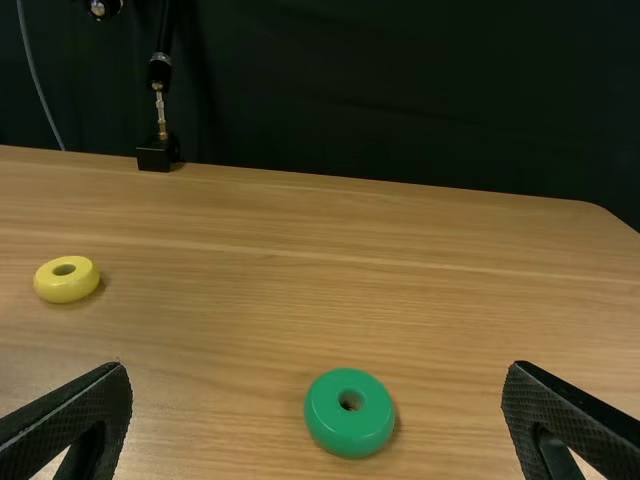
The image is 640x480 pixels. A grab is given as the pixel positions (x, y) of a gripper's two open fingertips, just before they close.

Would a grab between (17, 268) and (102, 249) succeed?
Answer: No

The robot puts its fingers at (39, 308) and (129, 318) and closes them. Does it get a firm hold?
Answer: No

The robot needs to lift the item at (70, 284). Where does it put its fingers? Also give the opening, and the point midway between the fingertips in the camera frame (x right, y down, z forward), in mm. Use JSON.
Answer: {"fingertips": [[21, 298], [113, 273]], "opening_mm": 70, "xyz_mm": [-212, 38, 335]}

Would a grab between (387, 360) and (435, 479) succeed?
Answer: No

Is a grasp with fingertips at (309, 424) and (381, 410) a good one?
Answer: No

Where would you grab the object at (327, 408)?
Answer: [[289, 400], [407, 435]]

